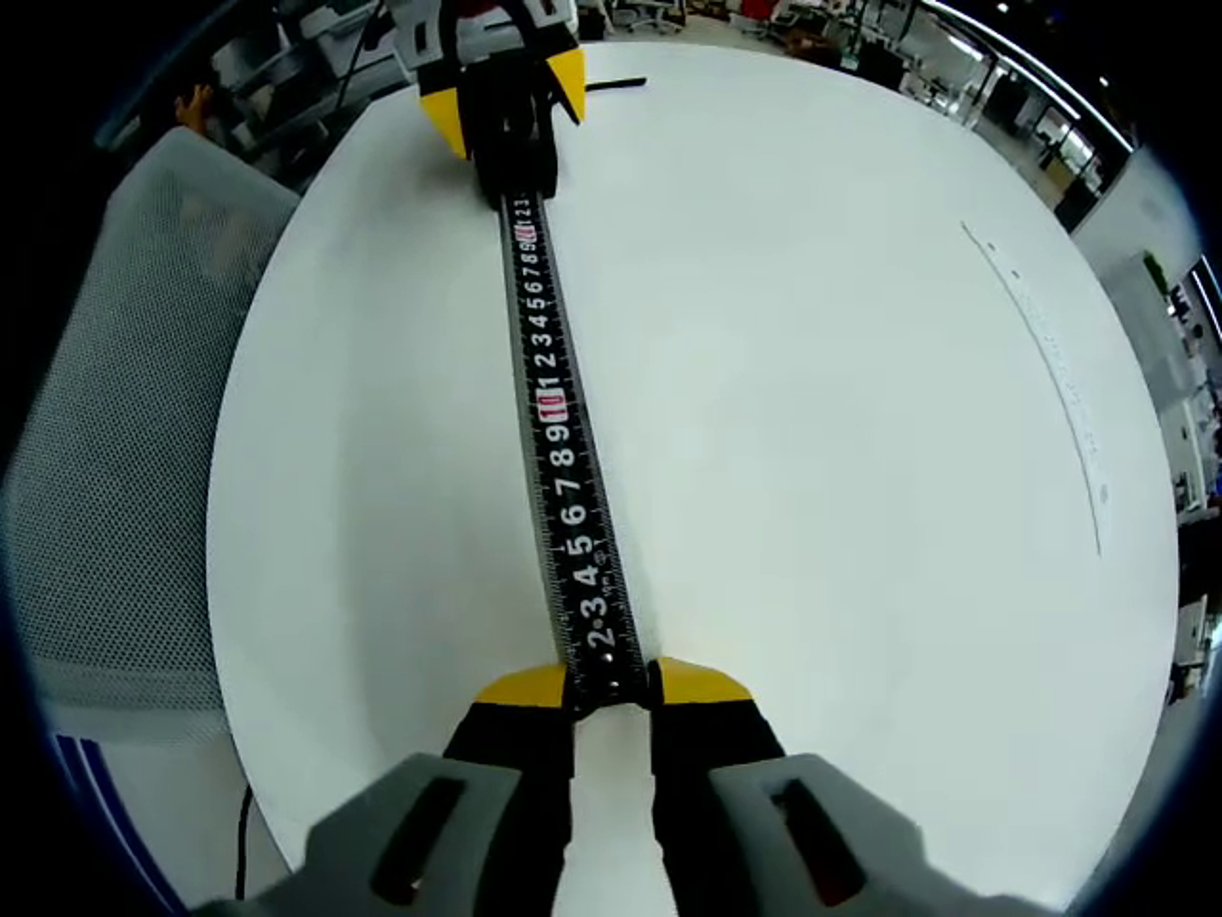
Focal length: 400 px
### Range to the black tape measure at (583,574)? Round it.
5 inches

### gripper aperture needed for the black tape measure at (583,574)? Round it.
1 inch

